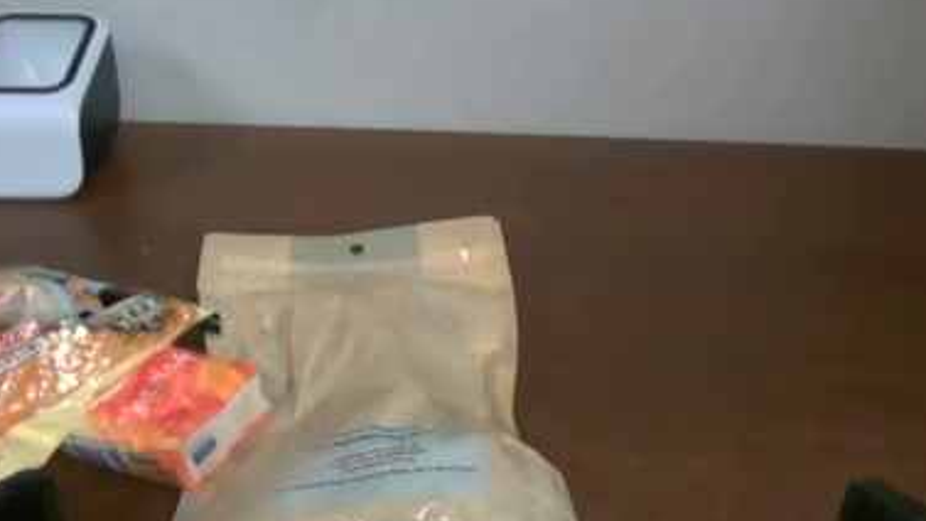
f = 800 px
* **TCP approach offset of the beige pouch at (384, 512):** 12.9 cm.
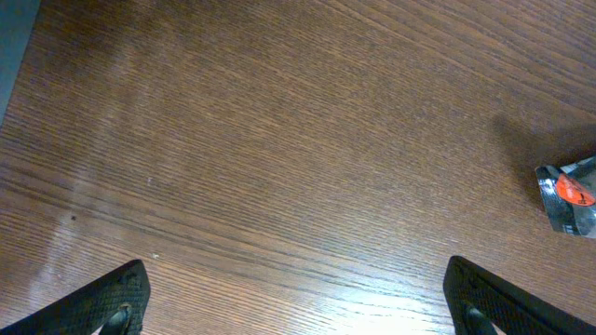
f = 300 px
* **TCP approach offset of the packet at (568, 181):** 9.0 cm.
